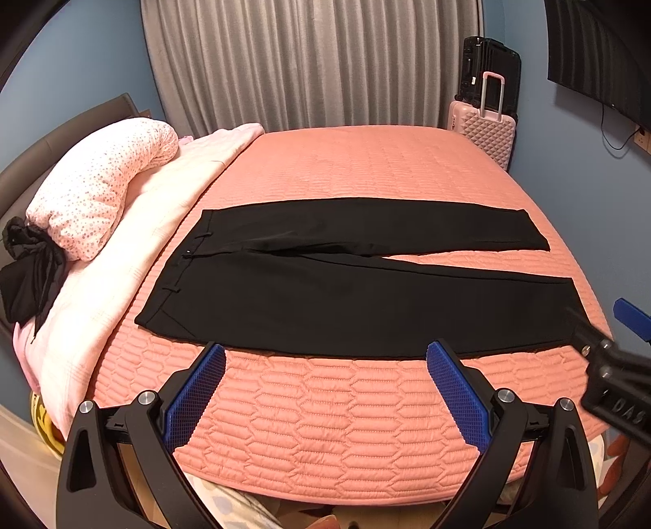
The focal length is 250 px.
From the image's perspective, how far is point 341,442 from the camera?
0.894ft

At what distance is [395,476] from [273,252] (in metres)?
0.45

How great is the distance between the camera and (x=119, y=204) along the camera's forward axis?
0.65 metres

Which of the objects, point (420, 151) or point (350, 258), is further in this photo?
point (420, 151)

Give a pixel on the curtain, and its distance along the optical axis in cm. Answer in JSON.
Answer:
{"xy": [310, 62], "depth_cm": 120.2}

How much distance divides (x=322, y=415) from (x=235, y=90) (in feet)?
6.51

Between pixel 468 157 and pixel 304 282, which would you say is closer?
pixel 304 282

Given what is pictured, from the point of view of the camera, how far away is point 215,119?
1566 millimetres

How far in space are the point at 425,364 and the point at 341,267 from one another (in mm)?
230

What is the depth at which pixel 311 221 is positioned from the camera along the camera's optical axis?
0.58 metres

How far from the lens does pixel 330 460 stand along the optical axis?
0.26m

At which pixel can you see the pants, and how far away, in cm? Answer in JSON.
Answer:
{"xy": [350, 281], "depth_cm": 44.6}

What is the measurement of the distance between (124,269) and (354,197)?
24.65 inches

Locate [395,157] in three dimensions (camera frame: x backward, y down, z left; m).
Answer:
(-0.823, -0.419, -0.243)

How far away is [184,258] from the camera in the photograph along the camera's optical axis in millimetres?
531

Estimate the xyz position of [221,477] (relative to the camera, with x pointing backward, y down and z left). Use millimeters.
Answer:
(-234, 273, 142)

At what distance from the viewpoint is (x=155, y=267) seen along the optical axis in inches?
20.90

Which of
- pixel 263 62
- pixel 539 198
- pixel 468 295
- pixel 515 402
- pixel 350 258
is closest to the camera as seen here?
pixel 515 402

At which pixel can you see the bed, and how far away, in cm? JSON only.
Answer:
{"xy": [367, 171], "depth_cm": 75.0}

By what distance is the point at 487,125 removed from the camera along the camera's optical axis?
1097 mm

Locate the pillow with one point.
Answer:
(102,184)
